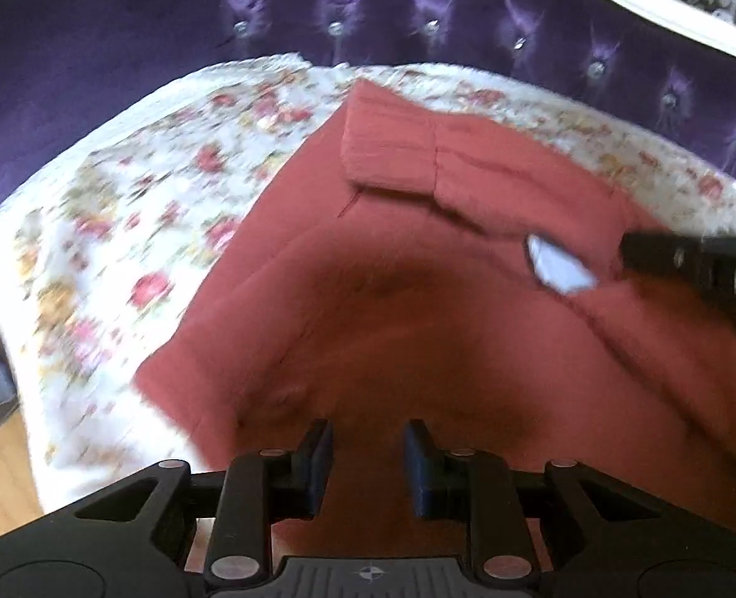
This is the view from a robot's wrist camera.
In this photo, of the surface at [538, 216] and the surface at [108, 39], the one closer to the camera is the surface at [538, 216].
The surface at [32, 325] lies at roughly 19 centimeters from the camera.
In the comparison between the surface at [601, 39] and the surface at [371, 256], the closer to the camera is the surface at [371, 256].
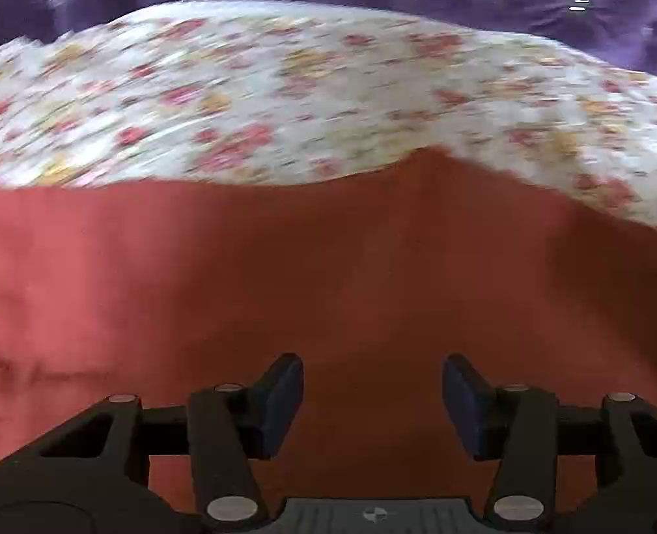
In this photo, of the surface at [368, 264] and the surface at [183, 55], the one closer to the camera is the surface at [368, 264].
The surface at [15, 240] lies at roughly 21 centimeters from the camera.
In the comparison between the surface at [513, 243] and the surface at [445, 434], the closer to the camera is the surface at [445, 434].
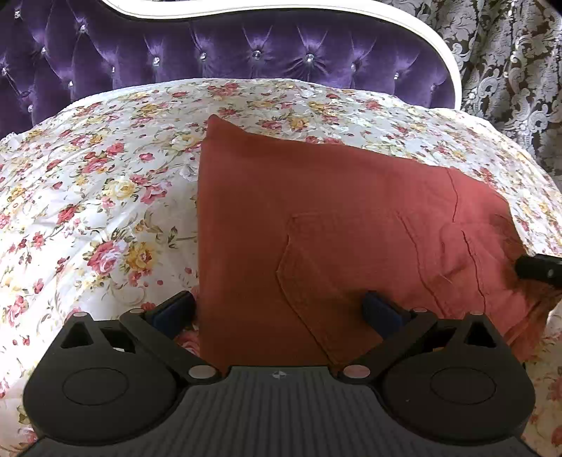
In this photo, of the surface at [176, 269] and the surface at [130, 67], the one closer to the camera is the surface at [176, 269].
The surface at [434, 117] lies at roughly 41 centimeters from the camera.
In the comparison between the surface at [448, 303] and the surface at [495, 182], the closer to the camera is the surface at [448, 303].
